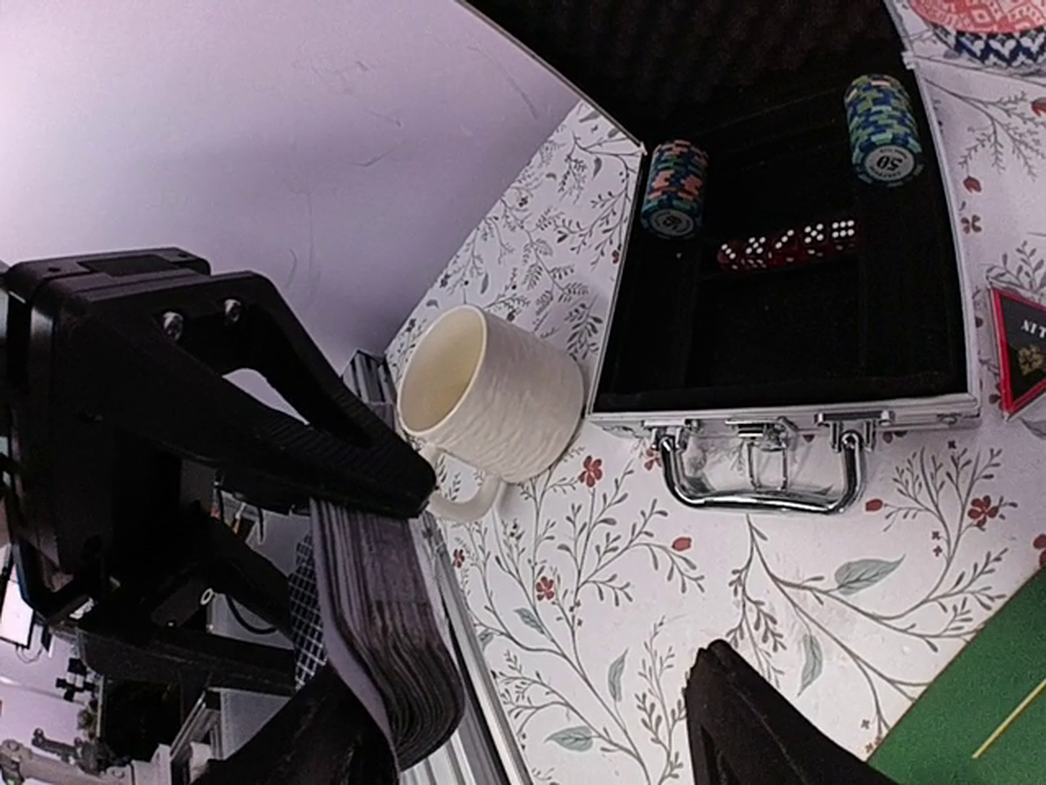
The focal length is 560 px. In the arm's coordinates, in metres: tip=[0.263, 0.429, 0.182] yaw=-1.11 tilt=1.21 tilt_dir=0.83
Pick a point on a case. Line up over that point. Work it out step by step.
Case: pixel (852, 347)
Spot straight below the gripper: (533, 674)
Gap right in the image ≈ 0.059 m
Gap up in the image ≈ 0.134 m
Image right, in the arm's axes = (cos(yaw), sin(yaw)) = (cos(-1.11), sin(-1.11)) = (0.445, -0.896)
Image up, in the arm's axes = (-sin(yaw), cos(yaw)) = (0.896, 0.445)
Move = gap right × image right + gap up × image up = 0.059 × (0.445, -0.896) + 0.134 × (0.896, 0.445) = (0.146, 0.007) m
New position = tip + move = (0.263, 0.429) + (0.146, 0.007) = (0.409, 0.436) m
Distance to move = √(0.146² + 0.007²) = 0.146 m
Already lined up (within 0.02 m)? 0.146 ≥ 0.02, so no
